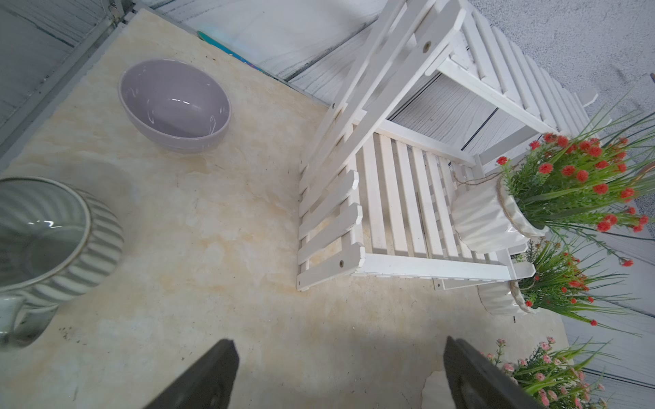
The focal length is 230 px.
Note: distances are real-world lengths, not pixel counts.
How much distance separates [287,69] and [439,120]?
13.73 inches

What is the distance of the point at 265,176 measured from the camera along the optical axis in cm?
36.9

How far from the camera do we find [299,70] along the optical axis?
448 mm

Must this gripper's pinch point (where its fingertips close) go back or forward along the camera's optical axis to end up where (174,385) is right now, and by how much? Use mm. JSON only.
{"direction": "back", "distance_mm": 30}

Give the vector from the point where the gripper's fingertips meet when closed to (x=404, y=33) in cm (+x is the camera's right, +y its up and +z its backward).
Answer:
(5.4, 18.3, -8.4)

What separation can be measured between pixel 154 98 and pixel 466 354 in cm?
40.2

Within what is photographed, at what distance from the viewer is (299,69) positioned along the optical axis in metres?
0.45

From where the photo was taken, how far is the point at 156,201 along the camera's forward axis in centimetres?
28.8

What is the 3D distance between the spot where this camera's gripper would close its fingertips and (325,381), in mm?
262

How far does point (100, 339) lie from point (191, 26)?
18.02 inches

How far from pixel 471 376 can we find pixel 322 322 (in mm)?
280

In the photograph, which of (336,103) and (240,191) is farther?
(240,191)

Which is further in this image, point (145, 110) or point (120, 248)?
point (145, 110)

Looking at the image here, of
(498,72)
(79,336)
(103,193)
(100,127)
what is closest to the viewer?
(498,72)

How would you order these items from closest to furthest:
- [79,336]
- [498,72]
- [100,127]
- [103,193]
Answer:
[498,72] → [79,336] → [103,193] → [100,127]

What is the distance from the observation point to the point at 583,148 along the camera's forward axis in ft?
0.70

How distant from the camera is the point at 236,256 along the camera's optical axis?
0.31 m

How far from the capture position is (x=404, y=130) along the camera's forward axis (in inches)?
13.40

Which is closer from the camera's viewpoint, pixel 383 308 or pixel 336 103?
pixel 336 103

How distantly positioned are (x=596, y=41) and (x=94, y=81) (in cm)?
75.7

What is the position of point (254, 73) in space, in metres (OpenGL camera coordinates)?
(-0.150, 0.250, -0.429)

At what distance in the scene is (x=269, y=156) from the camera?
1.266 feet

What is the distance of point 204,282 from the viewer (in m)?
0.28

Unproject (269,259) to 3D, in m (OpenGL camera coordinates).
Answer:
(-0.093, -0.059, -0.327)

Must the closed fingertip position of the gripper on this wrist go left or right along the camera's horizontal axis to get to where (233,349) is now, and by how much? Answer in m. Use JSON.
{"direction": "left", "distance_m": 0.039}

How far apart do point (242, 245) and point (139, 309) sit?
122 millimetres

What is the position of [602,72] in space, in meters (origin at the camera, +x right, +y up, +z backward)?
(0.480, 0.242, -0.411)
